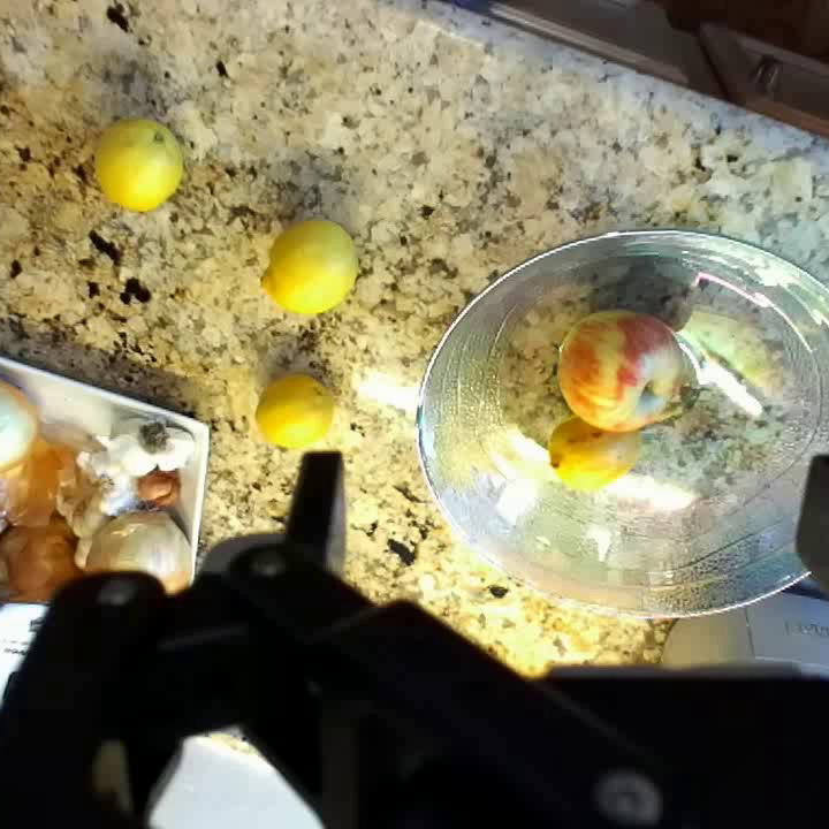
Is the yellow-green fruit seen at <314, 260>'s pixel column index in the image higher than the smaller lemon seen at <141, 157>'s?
yes
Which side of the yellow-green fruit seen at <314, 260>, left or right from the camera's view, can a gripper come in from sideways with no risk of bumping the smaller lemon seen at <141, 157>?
right
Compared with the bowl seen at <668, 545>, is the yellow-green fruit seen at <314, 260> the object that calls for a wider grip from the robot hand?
no
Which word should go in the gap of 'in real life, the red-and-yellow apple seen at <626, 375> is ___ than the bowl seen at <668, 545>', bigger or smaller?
smaller
